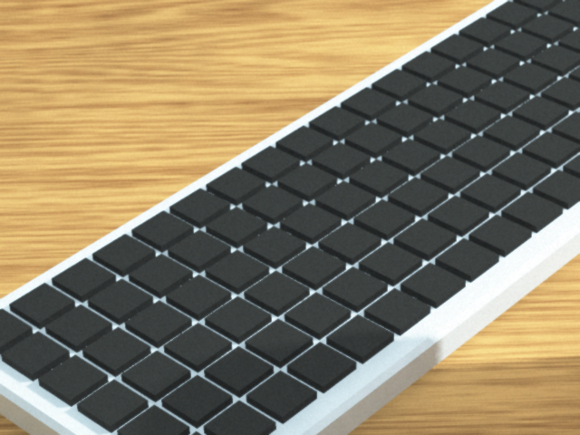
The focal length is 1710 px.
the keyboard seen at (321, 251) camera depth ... 23.7 inches
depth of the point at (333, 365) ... 21.7 inches
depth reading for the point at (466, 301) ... 22.9 inches
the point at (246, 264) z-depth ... 23.5 inches
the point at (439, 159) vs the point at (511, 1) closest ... the point at (439, 159)
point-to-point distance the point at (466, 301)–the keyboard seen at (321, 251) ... 2.2 inches
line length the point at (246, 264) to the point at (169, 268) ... 1.1 inches
